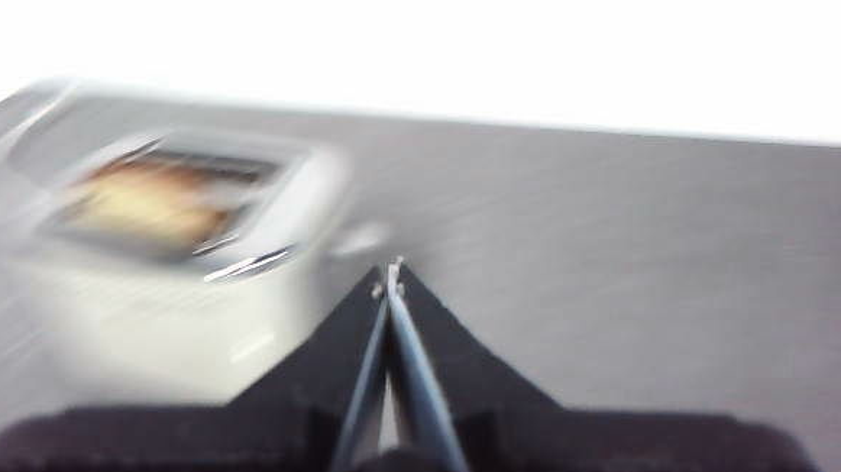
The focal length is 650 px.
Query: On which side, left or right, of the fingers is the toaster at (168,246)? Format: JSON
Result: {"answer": "left"}
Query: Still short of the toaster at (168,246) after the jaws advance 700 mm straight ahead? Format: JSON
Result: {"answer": false}
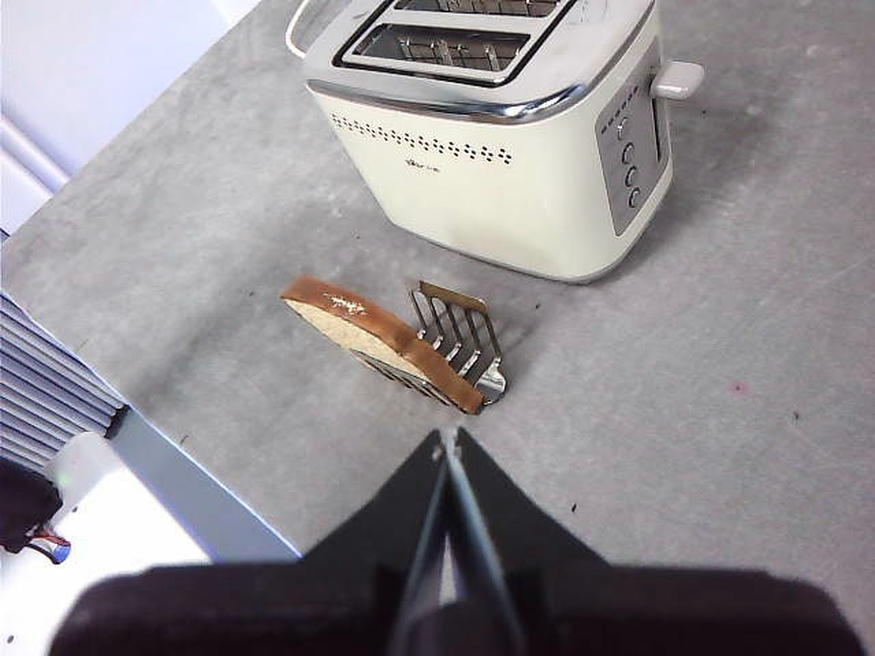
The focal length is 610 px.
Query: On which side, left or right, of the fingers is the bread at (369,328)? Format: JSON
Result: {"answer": "left"}
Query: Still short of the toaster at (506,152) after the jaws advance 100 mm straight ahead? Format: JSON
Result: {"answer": true}
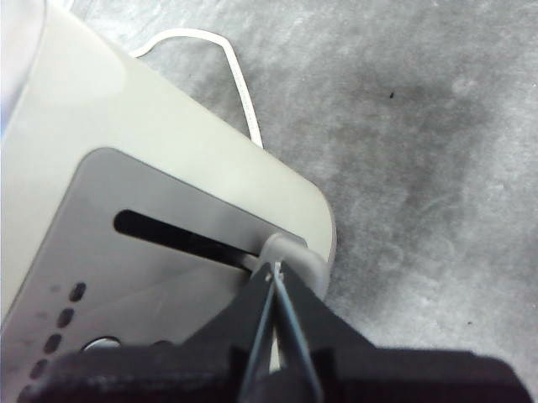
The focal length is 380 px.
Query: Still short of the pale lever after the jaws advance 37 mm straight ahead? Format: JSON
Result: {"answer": false}
